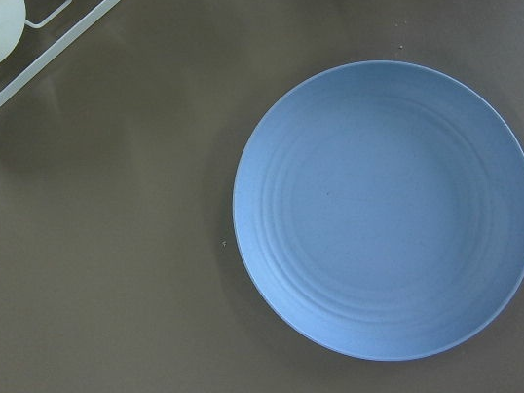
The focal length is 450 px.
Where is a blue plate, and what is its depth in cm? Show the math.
Location: (386, 210)
Opposite edges: (385, 61), (385, 360)
Apparent size = 360 - 61 = 299 px
True size ≈ 22.7 cm
Distance from the camera = focal length * true size / apparent size = 450 * 22.7 / 299 = 34.2 cm
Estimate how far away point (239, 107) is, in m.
0.390
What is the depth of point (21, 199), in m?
0.398
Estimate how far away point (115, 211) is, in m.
0.389
